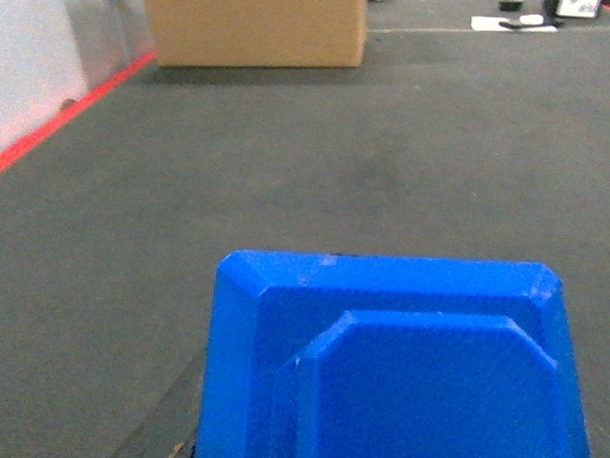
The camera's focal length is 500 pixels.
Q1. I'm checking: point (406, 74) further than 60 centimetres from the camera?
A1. yes

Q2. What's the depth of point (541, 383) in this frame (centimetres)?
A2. It's roughly 6.0 centimetres from the lens.

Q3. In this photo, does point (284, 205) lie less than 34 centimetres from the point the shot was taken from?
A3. no

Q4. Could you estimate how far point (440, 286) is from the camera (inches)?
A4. The camera is 2.6 inches from point (440, 286).

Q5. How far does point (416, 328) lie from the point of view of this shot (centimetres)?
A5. About 6.0 centimetres from the camera.

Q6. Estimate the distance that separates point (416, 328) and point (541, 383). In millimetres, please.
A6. About 17 millimetres apart.

